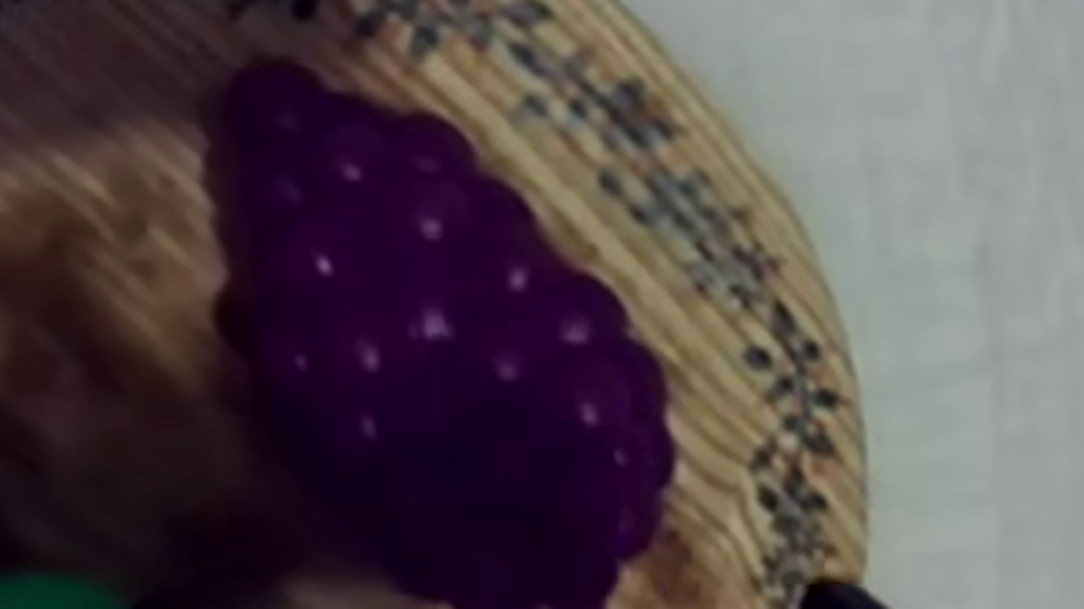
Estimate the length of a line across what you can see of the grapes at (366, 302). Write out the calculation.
Actual size ≈ 11.9 cm
Opposite edges: (211, 138), (618, 569)
Size in pixels = √((618 − 211)² + (569 − 138)²) = 593 px
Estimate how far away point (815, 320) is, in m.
0.241
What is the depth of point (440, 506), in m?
0.185
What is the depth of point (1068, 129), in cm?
27.1
